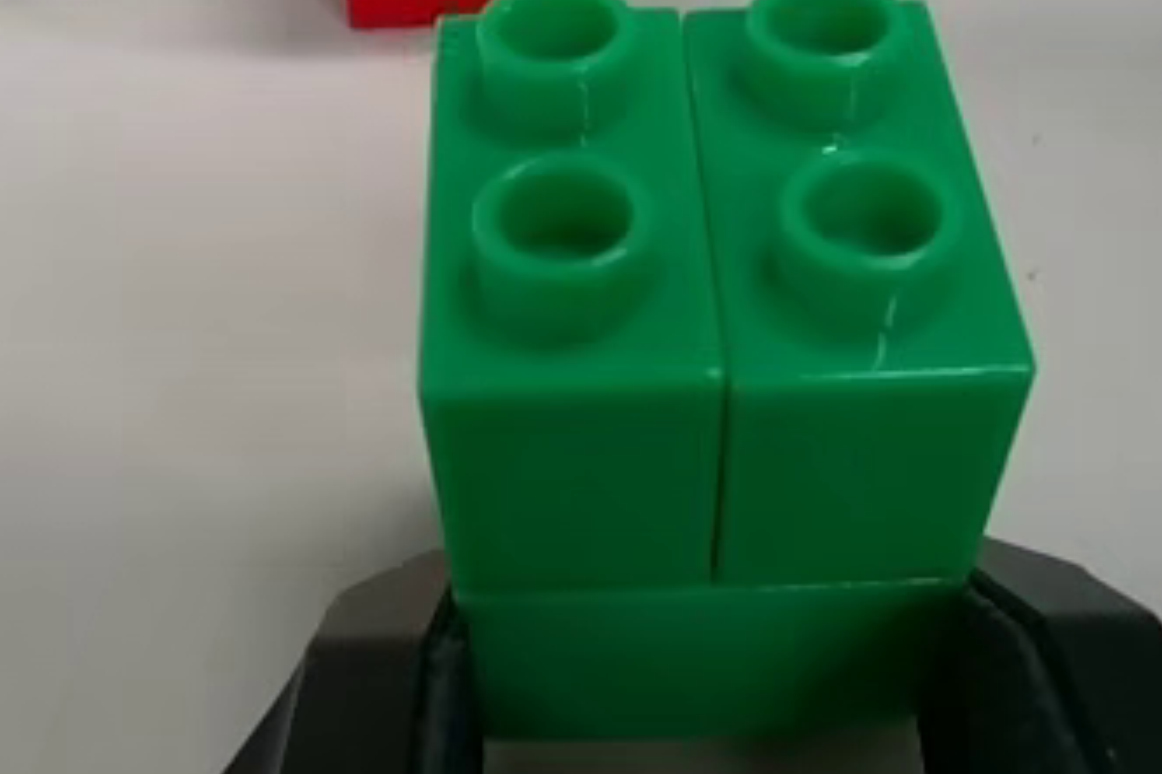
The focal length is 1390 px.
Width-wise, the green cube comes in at 33mm.
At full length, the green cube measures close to 49mm.
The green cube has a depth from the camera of 74mm.
